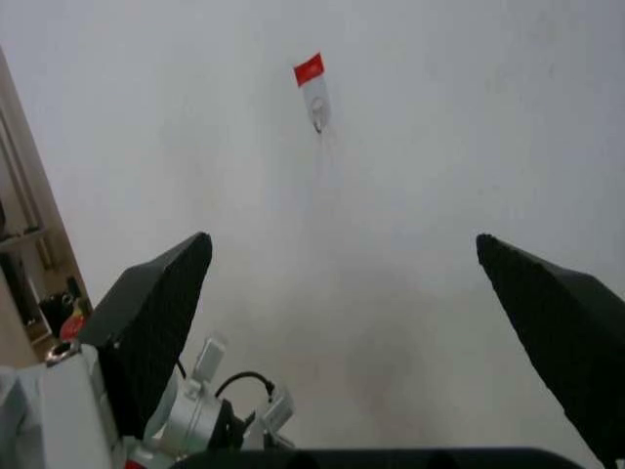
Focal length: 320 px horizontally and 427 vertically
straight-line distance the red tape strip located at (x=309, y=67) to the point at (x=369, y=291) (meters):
0.311
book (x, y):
not in frame
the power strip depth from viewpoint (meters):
power strip not found
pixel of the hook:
(x=318, y=106)
